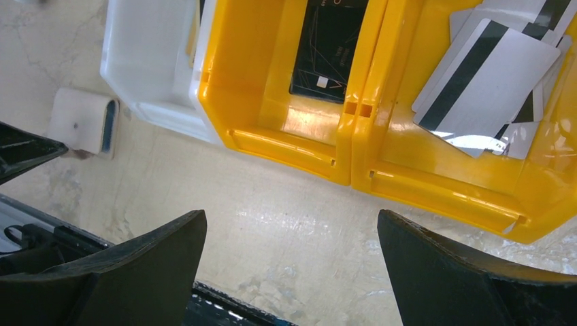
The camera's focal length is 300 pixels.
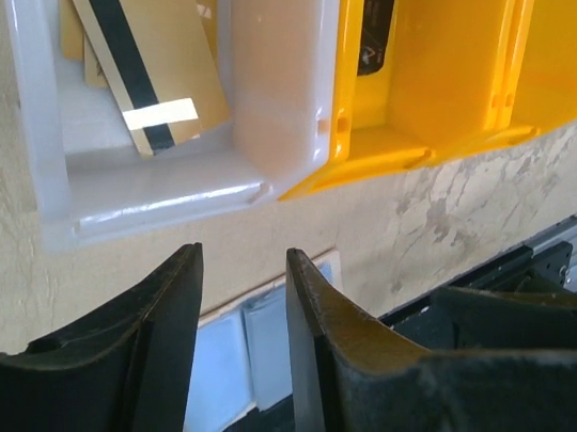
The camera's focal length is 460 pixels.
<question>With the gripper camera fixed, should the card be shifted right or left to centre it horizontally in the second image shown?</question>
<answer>Right.</answer>
